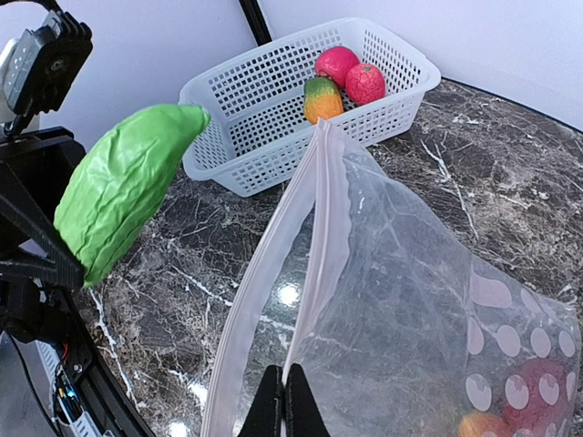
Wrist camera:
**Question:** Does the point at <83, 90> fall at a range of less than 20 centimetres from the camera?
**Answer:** no

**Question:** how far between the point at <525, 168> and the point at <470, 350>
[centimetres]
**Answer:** approx 26.2 centimetres

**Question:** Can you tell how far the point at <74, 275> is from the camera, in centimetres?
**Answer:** The camera is 12.6 centimetres from the point at <74, 275>.

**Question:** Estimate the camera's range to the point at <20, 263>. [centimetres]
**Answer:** Around 12.5 centimetres.

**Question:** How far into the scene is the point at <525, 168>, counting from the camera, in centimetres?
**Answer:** Estimated at 33.8 centimetres.

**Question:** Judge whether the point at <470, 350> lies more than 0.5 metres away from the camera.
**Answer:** no

